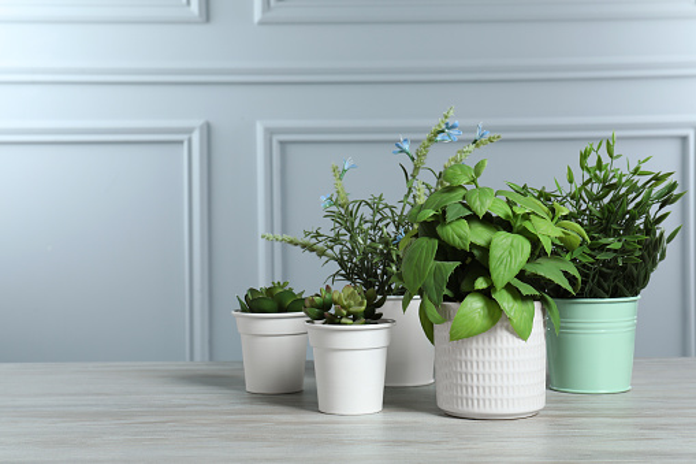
Give me the depth of the white plant pot with plant at (486, 289).
117.4 cm

Give me the range from the camera to the mint green metal pot at (592, 345).
130.3 cm

How far is the succulent plant at (342, 305) from where the picture was taken?
120.5 cm

Work out how far the textured white pot at (490, 370) is from the camera's viewpoint.
117.2 cm

In this picture, how far from the camera is the spot at (421, 349)?
139.5 cm

How much distance separates the camera from the spot at (468, 218)?
118.7 cm

How much distance separates the camera from the spot at (280, 344)?
134.6 cm

